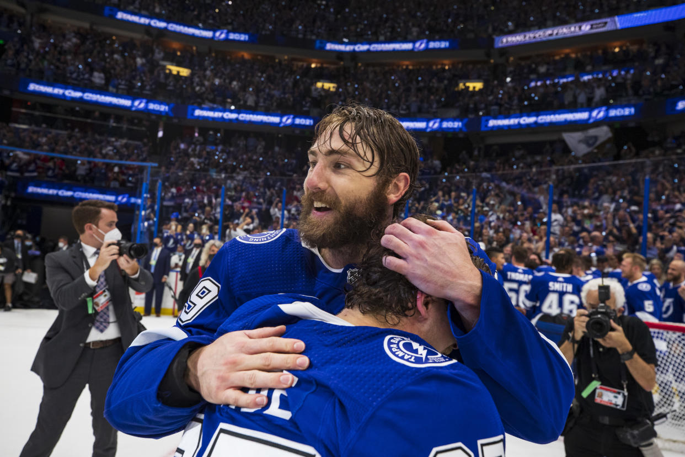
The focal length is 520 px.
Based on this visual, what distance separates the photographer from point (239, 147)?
77.6 ft

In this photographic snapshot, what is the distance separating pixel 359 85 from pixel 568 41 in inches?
355

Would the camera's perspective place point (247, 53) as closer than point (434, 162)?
No

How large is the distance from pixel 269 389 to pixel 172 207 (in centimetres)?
1034

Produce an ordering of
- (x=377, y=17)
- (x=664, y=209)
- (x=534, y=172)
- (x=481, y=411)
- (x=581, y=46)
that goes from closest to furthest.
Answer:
(x=481, y=411) → (x=664, y=209) → (x=534, y=172) → (x=581, y=46) → (x=377, y=17)

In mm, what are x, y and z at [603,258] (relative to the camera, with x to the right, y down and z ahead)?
(3930, 445, 7805)

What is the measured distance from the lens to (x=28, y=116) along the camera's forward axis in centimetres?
1884

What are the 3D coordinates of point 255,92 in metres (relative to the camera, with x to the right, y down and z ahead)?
(-4.03, -6.30, 23.98)

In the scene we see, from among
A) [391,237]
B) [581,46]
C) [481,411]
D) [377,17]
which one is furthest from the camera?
[377,17]

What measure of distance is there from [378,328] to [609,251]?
8.00 m

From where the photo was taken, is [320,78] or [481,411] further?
[320,78]

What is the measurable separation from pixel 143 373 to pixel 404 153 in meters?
0.97

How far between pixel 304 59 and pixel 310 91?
3.29 m

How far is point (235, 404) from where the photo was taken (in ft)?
3.32

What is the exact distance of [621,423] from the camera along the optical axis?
128 inches

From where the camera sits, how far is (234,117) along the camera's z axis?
74.9 feet

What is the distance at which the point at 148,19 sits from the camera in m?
22.5

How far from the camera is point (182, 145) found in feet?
74.3

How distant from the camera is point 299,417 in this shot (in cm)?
94

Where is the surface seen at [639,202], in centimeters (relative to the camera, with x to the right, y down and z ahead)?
(452, -40, 788)

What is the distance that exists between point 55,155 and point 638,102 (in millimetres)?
17427

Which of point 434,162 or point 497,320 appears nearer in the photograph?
point 497,320

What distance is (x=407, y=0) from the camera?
2622 cm
